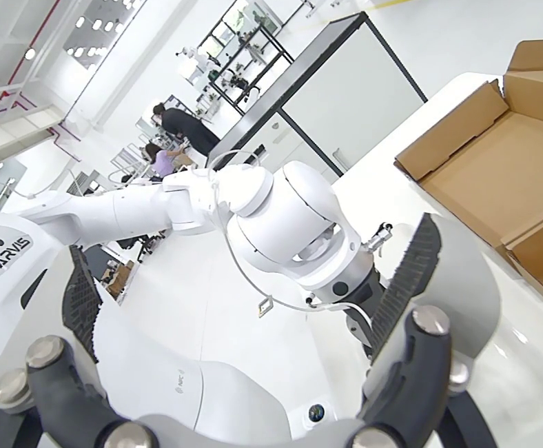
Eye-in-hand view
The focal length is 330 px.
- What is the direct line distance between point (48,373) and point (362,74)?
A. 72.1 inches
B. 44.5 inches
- B
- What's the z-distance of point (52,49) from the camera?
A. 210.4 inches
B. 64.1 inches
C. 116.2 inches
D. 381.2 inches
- A
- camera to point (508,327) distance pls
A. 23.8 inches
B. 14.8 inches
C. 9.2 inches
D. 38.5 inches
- B
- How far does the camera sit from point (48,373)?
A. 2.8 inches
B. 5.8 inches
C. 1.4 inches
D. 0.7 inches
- A
